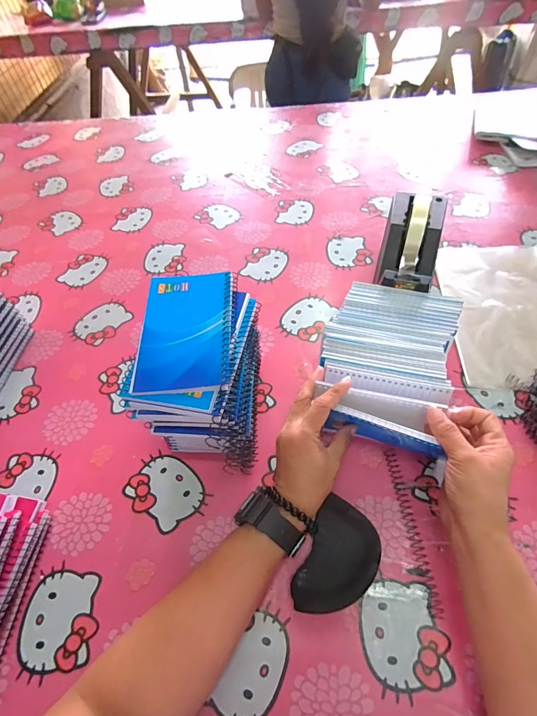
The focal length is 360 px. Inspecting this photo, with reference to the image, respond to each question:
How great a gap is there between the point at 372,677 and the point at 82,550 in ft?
0.992

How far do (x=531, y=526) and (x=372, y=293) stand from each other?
0.970 ft

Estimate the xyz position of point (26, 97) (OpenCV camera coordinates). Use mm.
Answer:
(-1340, -1442, 1975)

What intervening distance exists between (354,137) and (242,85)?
164.7cm

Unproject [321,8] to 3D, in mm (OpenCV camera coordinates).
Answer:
(176, -1159, 1183)

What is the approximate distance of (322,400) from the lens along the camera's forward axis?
349mm

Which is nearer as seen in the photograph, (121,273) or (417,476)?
(417,476)

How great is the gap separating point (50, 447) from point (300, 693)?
37.2cm

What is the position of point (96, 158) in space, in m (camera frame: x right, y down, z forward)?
(-0.416, -0.482, 0.863)

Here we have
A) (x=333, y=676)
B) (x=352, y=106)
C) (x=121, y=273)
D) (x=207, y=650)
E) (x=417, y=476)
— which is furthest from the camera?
(x=352, y=106)

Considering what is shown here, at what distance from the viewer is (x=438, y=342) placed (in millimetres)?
398

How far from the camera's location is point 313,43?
125.5cm

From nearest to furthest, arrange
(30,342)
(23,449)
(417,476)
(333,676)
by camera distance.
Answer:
1. (333,676)
2. (417,476)
3. (23,449)
4. (30,342)

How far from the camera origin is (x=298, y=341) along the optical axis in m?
0.511

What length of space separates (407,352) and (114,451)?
0.364 metres

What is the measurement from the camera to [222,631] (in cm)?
28.7

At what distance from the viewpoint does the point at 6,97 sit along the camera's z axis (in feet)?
6.067

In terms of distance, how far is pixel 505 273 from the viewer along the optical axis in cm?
54.7

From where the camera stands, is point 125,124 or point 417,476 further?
point 125,124

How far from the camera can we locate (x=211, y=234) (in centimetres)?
66.6

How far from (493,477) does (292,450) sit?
17.2 centimetres

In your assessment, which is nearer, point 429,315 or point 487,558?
point 487,558

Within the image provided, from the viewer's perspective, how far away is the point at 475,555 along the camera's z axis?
11.23 inches
